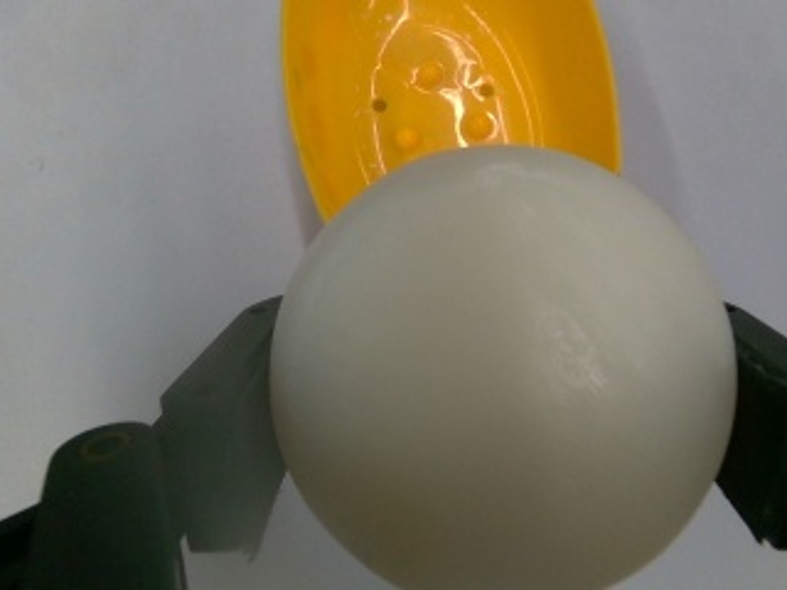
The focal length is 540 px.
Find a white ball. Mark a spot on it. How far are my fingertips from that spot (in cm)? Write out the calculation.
Where the fingertips would meet: at (481, 325), depth: about 11.2 cm
White ball: at (502, 342), depth: about 6.6 cm
Forward = object depth - fingertip depth = 6.6 - 11.2 = -4.6 cm
Right of the fingertips: about -0.1 cm
Down from the fingertips: about -0.1 cm
Distance = sqrt(forward^2 + right^2 + down^2) = sqrt((-4.6)^2 + (-0.1)^2 + (-0.1)^2) = 4.6 cm
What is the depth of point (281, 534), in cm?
16.8
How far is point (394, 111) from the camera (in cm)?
16.7
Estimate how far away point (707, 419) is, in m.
0.072
